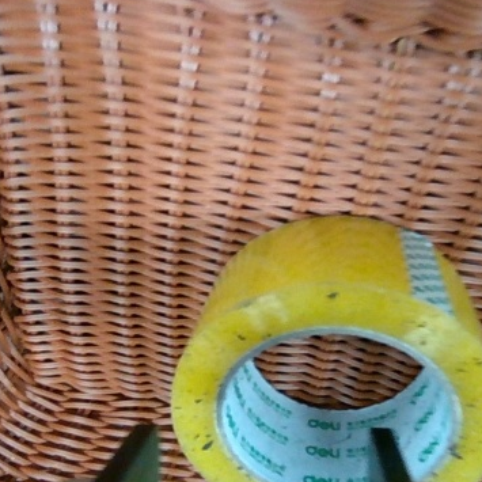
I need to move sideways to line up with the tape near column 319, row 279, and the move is 17 millimeters right.
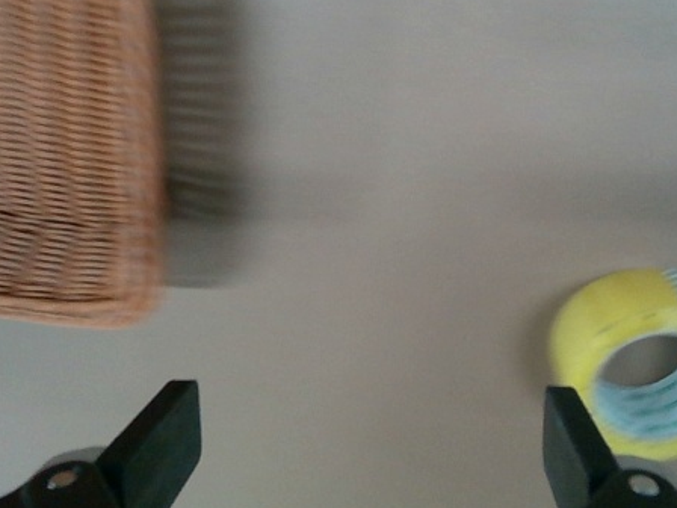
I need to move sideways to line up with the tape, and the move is 179 millimeters right.
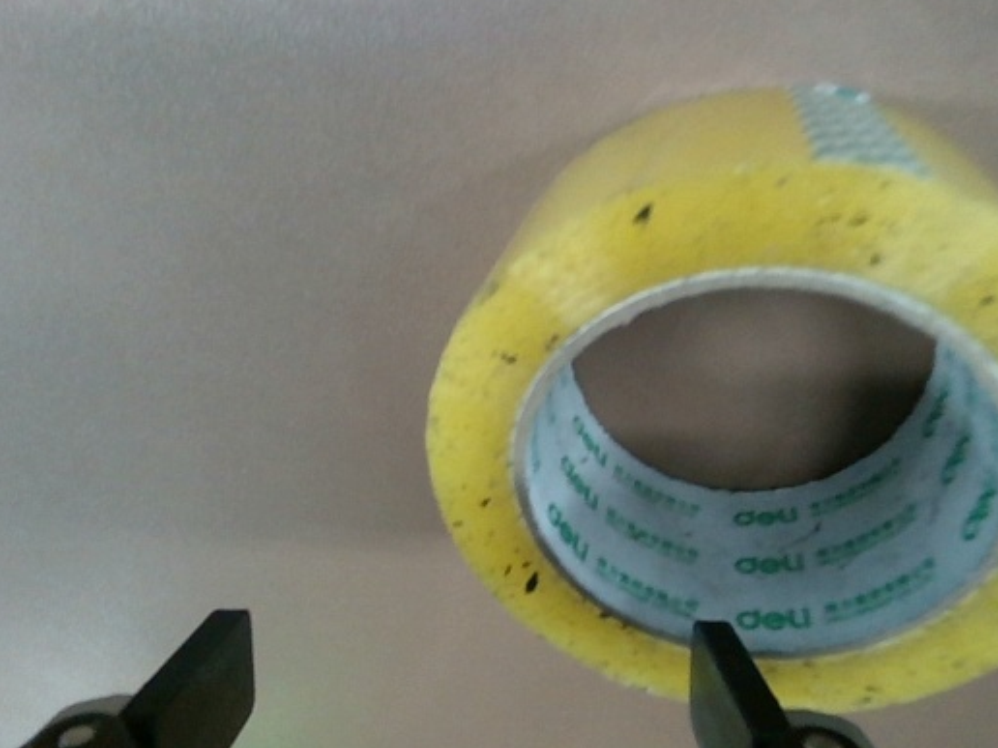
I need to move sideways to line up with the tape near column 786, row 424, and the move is 70 millimeters right.
